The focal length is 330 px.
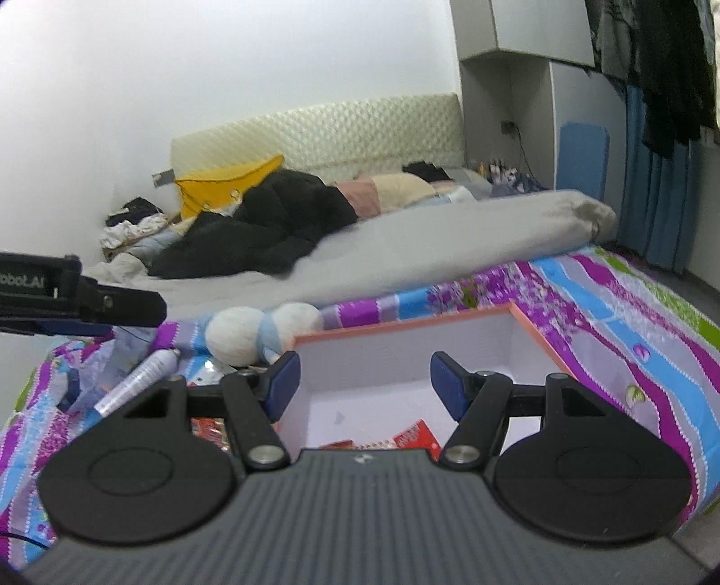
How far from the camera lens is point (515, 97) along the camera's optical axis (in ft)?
5.92

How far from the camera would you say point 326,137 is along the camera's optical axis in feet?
6.00

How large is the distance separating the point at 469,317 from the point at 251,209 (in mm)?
771

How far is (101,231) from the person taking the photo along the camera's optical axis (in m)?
1.55

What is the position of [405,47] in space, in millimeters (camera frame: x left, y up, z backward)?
(-250, 1446, -1721)

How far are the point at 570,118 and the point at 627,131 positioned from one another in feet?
1.98

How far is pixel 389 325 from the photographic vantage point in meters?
0.48

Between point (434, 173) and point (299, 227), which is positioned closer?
point (299, 227)

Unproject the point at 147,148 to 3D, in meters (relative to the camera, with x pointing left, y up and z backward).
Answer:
(1.435, 0.860, -1.747)

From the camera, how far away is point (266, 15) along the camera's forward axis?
153.6 centimetres

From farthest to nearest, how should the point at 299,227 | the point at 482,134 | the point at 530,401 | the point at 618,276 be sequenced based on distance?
the point at 482,134 → the point at 299,227 → the point at 618,276 → the point at 530,401

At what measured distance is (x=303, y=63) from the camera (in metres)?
1.70

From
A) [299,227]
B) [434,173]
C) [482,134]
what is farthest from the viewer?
[482,134]

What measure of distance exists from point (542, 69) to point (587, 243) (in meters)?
1.27

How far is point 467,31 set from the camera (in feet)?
4.96

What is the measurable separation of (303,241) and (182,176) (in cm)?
134.4

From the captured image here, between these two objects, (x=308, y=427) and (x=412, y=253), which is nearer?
(x=308, y=427)

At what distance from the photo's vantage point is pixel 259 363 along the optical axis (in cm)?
56.8

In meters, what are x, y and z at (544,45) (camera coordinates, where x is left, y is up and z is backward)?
(-0.989, 1.290, -1.316)

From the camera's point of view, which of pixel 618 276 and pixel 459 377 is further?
pixel 618 276

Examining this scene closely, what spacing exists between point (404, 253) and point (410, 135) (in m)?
1.34

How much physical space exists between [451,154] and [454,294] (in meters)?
1.56

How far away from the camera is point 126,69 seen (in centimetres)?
147.6
